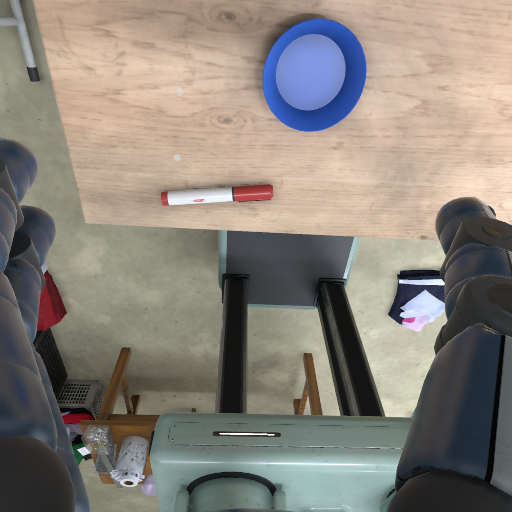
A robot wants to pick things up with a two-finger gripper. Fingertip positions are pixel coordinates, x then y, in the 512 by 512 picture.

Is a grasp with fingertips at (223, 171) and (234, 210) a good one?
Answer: Yes

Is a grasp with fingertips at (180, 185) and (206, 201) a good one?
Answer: No

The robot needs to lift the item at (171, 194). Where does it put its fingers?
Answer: [[216, 178], [219, 206]]

